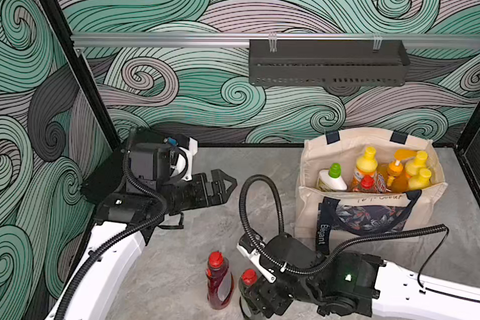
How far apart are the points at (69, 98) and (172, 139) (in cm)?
50.9
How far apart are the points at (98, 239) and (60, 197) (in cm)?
57.7
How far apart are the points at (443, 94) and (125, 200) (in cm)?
99.8
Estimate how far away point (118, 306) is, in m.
0.886
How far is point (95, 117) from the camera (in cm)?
114.8
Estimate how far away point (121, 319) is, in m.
0.866
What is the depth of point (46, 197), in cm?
90.7
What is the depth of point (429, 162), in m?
0.896
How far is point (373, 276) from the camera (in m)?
0.492
